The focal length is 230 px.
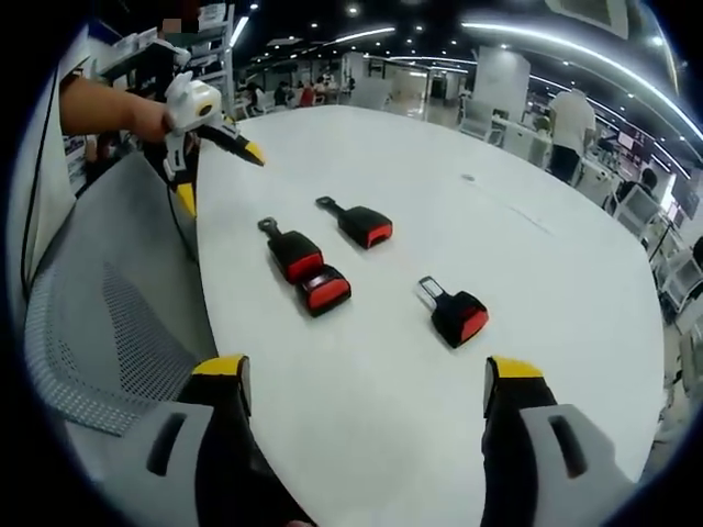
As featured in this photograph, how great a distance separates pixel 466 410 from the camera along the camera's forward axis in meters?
0.17

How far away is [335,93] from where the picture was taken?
3.46 meters

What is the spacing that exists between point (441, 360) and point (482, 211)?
1.224ft

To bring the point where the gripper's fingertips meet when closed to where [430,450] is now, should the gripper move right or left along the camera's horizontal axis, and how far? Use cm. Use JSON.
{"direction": "right", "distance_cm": 5.7}

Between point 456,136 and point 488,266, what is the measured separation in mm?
803

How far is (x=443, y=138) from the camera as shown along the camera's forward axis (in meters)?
0.80

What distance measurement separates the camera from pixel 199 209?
40.3 centimetres

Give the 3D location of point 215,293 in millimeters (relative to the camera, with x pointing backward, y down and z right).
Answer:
(-254, 38, -179)

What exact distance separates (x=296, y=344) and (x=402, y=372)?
4.22 inches

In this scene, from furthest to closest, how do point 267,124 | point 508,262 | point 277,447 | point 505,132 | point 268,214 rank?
point 505,132
point 267,124
point 268,214
point 508,262
point 277,447

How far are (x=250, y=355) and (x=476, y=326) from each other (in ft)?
0.76

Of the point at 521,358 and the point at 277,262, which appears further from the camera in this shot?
the point at 277,262

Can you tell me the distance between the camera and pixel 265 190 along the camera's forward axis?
0.46 meters

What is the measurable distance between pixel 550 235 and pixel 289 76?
5341mm

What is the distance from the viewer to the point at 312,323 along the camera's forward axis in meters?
0.24

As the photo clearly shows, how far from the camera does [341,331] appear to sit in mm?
232

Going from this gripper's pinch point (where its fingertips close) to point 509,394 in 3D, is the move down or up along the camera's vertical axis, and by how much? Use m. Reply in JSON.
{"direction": "up", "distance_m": 0.020}

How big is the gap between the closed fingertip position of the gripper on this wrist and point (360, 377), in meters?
0.08

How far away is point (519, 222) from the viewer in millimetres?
435

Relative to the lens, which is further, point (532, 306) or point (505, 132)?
point (505, 132)

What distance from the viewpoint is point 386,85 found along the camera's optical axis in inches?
47.13

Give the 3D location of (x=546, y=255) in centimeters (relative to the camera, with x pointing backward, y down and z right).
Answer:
(-35.0, -1.7, 37.4)

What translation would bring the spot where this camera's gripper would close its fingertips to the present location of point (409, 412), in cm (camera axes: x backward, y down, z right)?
(-4.5, 6.8, 4.1)

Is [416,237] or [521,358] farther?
[416,237]

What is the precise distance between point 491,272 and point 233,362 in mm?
337

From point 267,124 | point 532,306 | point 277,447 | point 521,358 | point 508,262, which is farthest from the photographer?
point 267,124

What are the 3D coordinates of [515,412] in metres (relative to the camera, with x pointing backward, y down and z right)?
(-0.046, 0.043, 0.046)
